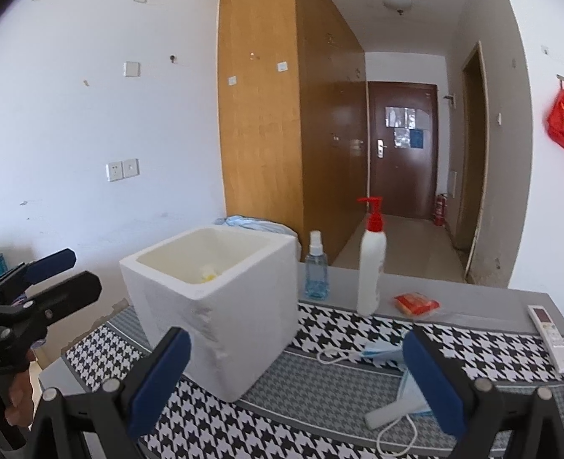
From the camera's viewpoint, the farther of the point at (191,75) and the point at (327,96) is the point at (327,96).
From the point at (122,238) to the point at (162,106) it is 0.73 m.
Of the two, the point at (162,106) and the point at (281,222), the one nearest the camera is the point at (162,106).
Along the camera's viewing axis, the point at (122,238) is 1.10 m out.
As for the point at (323,163) and the point at (147,145), the farther away is the point at (323,163).
Straight-line distance, the point at (191,75) to the point at (327,96): 1.00 m.
